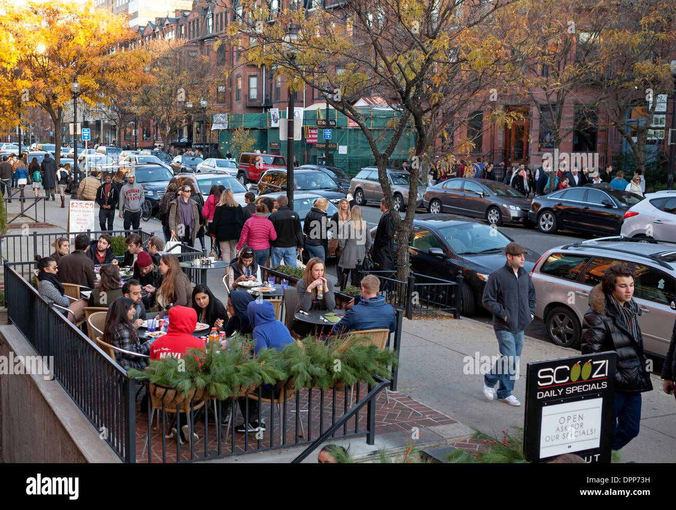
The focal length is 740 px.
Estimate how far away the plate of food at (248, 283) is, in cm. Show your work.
Opposite edges: (237, 283), (262, 284)
Physical size ≈ 34.1 cm
Size in pixels = √((262 - 237)² + (284 - 283)²) = 25 px
Distance = focal length × physical size / size in pixels = 740 × 34.1 / 25 = 1009.4 cm
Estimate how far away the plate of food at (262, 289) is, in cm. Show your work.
Opposite edges: (251, 288), (275, 290)
Physical size ≈ 32.1 cm
Size in pixels = √((275 - 251)² + (290 - 288)²) = 24 px
Distance = focal length × physical size / size in pixels = 740 × 32.1 / 24 = 989.8 cm
